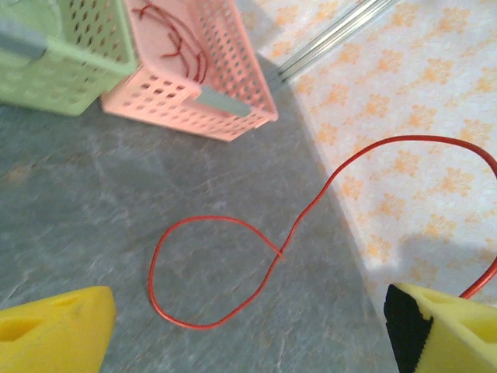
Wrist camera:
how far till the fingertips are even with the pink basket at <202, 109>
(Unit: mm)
271 millimeters.

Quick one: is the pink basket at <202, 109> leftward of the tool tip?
Yep.

